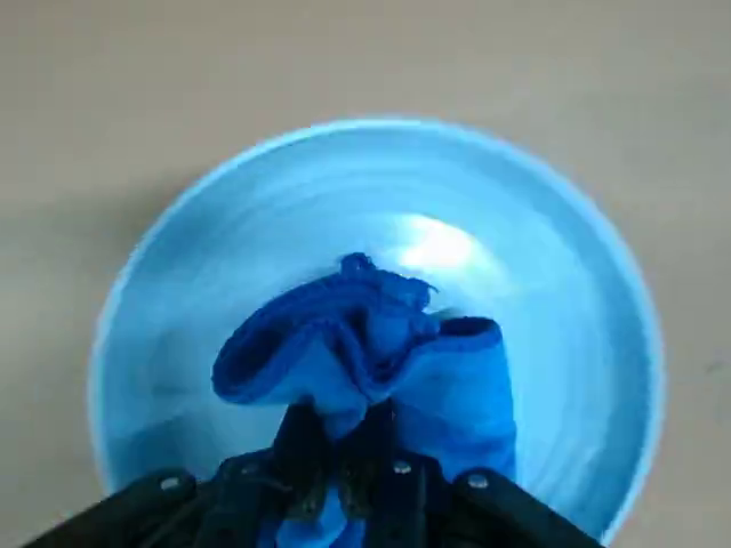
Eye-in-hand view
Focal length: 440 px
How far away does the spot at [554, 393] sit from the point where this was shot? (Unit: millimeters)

Somewhere near 172mm.

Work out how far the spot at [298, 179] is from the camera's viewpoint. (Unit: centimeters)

Looks like 14.9cm.

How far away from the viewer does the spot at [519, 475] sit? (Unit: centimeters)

It's roughly 17.7cm from the lens.

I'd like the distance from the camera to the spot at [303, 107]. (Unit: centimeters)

About 16.0cm from the camera.

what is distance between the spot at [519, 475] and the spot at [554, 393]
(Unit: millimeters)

Roughly 37mm in a straight line.

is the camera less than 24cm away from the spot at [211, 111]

Yes.

